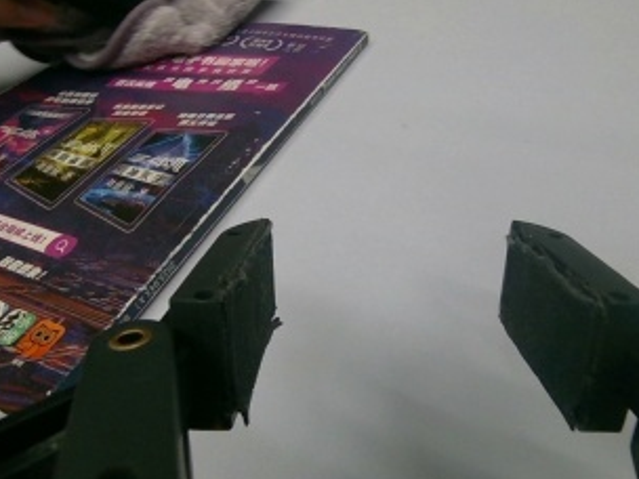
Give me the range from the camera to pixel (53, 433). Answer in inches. 2.7 inches.
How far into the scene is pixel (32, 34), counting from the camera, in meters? 0.273 meters.
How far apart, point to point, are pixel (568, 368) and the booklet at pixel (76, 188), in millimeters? 210 millimeters.
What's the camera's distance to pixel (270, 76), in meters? 0.259 meters.
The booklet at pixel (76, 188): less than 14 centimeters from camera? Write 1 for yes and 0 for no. 0
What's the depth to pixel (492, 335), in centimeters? 13.8 centimeters.
